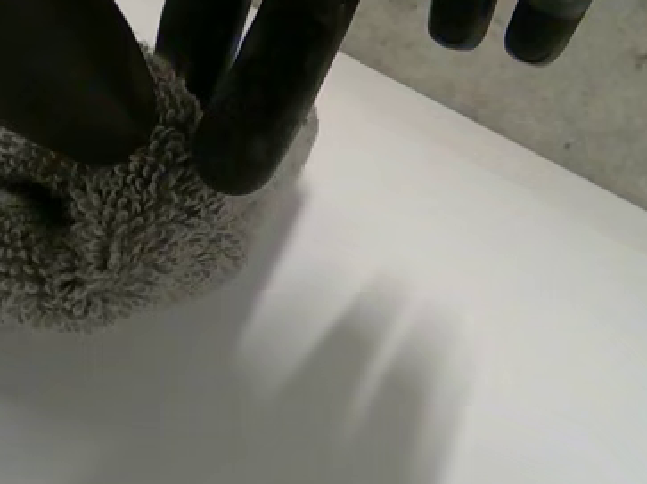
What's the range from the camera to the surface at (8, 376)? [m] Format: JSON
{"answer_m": 0.262}
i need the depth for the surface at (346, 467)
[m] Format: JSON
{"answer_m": 0.298}
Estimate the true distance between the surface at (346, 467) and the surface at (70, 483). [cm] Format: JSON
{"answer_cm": 11.5}
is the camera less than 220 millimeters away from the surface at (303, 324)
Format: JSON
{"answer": false}
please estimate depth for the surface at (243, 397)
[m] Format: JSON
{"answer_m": 0.304}
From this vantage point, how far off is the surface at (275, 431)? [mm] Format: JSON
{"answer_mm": 297}
